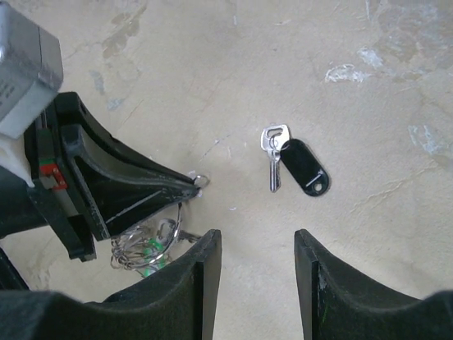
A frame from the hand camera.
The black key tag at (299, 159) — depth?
24.4 cm
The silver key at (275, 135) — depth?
25.7 cm
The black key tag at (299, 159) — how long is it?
4.9 cm
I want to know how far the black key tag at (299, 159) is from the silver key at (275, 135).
3.0 cm
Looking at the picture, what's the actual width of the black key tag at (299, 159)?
2.2 cm
